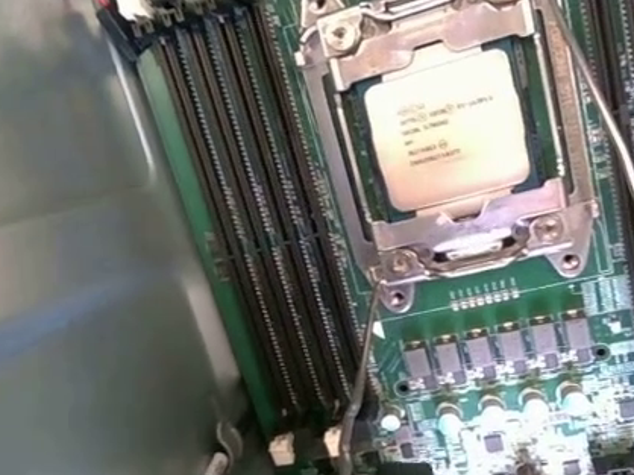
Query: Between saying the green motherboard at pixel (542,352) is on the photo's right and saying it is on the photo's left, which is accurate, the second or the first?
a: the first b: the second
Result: a: the first
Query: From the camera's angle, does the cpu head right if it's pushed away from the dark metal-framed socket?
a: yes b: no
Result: a: yes
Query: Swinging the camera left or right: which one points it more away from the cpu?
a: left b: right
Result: a: left
